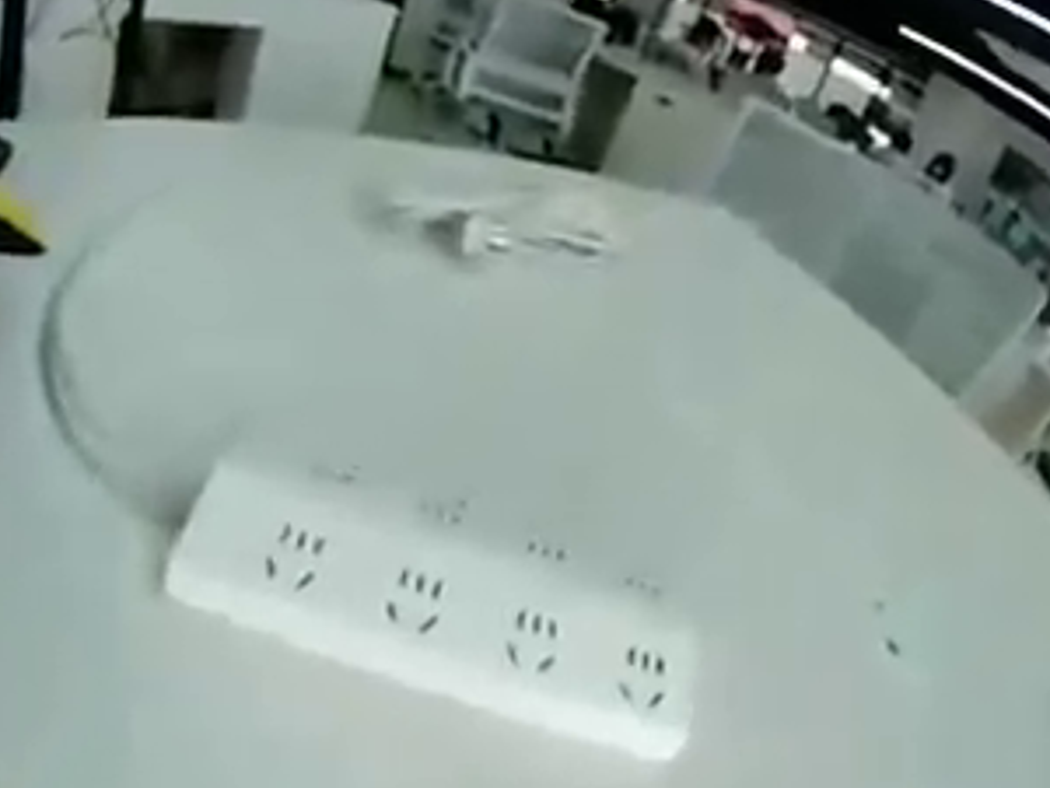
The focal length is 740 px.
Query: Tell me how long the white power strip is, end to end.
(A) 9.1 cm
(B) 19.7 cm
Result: (B) 19.7 cm
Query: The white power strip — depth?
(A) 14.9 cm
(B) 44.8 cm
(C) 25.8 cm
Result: (C) 25.8 cm
